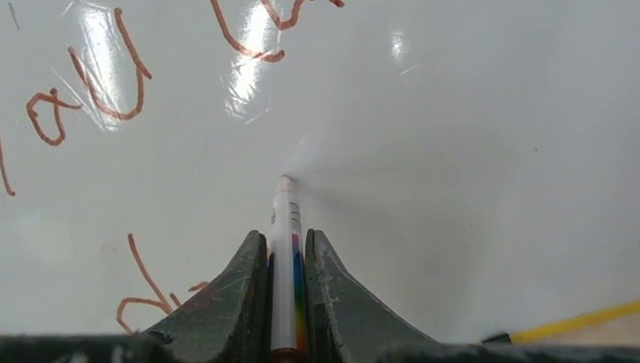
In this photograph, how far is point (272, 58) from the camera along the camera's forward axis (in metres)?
0.210

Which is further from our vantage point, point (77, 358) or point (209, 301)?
point (209, 301)

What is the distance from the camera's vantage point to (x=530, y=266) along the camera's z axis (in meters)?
0.236

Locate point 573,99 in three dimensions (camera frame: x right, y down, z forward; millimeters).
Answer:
(106, -34, 210)

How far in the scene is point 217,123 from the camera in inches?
8.67

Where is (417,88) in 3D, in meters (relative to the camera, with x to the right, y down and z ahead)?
(0.041, -0.039, 0.212)

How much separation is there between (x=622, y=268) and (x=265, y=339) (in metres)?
0.203

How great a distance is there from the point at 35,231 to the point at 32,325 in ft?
0.182

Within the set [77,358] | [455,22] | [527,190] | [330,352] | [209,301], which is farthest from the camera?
[527,190]

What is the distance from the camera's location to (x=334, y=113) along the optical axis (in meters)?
0.217

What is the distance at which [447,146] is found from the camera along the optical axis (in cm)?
21.9

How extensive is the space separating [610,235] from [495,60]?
3.83 inches

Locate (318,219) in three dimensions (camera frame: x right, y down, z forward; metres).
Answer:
(-0.001, 0.017, 0.233)

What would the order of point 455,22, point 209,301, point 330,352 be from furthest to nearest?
point 455,22
point 209,301
point 330,352

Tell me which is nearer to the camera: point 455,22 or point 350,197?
point 455,22

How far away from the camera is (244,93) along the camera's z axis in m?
0.215

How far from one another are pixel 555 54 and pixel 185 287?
0.651ft

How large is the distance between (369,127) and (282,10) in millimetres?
61

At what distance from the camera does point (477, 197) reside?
0.743 ft

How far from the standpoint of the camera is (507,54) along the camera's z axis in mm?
206

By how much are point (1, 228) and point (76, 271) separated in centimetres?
4.2

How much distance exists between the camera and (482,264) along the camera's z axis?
237 millimetres
